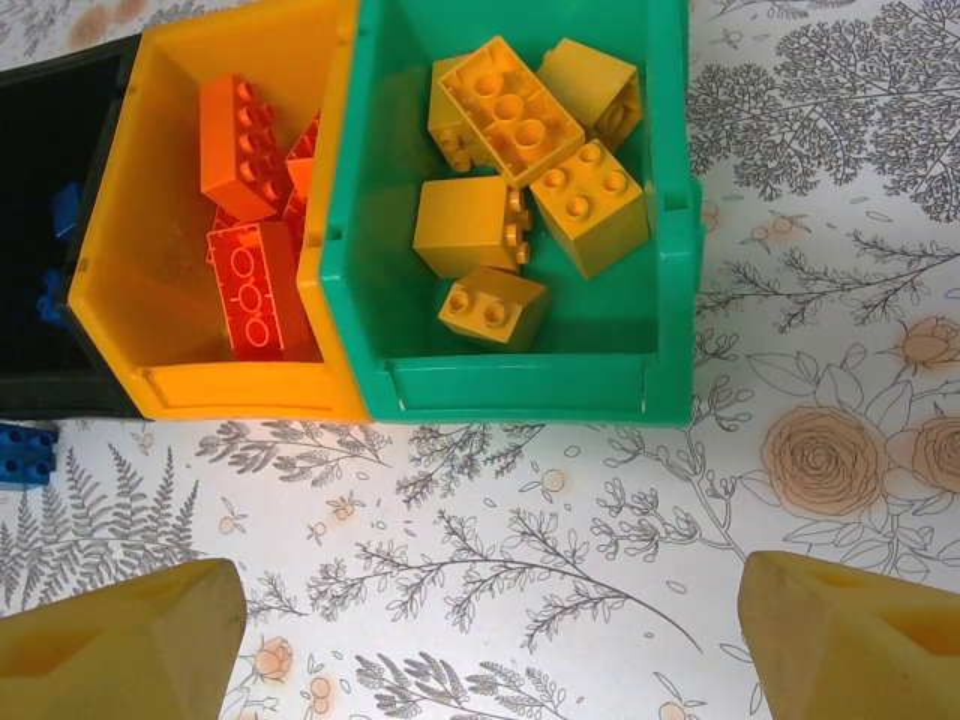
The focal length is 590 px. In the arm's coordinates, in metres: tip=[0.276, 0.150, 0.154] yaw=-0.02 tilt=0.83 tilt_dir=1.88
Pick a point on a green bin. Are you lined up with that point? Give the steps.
Green bin: at (611, 356)
Going straight down, the gripper lands at: (614, 569)
Offset right in the picture ≈ 0.011 m
Offset up in the picture ≈ 0.068 m
Picture right, in the arm's axes = (cos(yaw), sin(yaw)) = (cos(-0.02), sin(-0.02)) = (1.000, -0.020)
Picture up, in the arm's axes = (-sin(yaw), cos(yaw)) = (0.020, 1.000)
Move = offset right × picture right + offset up × picture up = 0.011 × (1.000, -0.020) + 0.068 × (0.020, 1.000) = (0.012, 0.068) m
Goal = tip + move = (0.276, 0.150) + (0.012, 0.068) = (0.288, 0.218) m
Distance to move = √(0.012² + 0.068²) = 0.069 m
Lined up (within 0.02 m)? 0.069 ≥ 0.02, so no
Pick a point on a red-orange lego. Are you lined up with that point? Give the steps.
Red-orange lego: at (242, 173)
Going straight down, the gripper lands at: (614, 569)
Offset right in the picture ≈ -0.142 m
Offset up in the picture ≈ 0.169 m
Picture right, in the arm's axes = (cos(yaw), sin(yaw)) = (cos(-0.02), sin(-0.02)) = (1.000, -0.020)
Picture up, in the arm's axes = (-sin(yaw), cos(yaw)) = (0.020, 1.000)
Move = offset right × picture right + offset up × picture up = -0.142 × (1.000, -0.020) + 0.169 × (0.020, 1.000) = (-0.139, 0.172) m
Goal = tip + move = (0.276, 0.150) + (-0.139, 0.172) = (0.137, 0.322) m
Distance to move = √((-0.139)² + 0.172²) = 0.221 m
Lined up (within 0.02 m)? 0.221 ≥ 0.02, so no
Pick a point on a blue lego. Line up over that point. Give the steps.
Blue lego: at (27, 461)
Going straight down, the gripper lands at: (614, 569)
Offset right in the picture ≈ -0.307 m
Offset up in the picture ≈ 0.058 m
Picture right, in the arm's axes = (cos(yaw), sin(yaw)) = (cos(-0.02), sin(-0.02)) = (1.000, -0.020)
Picture up, in the arm's axes = (-sin(yaw), cos(yaw)) = (0.020, 1.000)
Move = offset right × picture right + offset up × picture up = -0.307 × (1.000, -0.020) + 0.058 × (0.020, 1.000) = (-0.306, 0.064) m
Goal = tip + move = (0.276, 0.150) + (-0.306, 0.064) = (-0.030, 0.214) m
Distance to move = √((-0.306)² + 0.064²) = 0.313 m
Lined up before the move (within 0.02 m)? 0.313 ≥ 0.02, so no
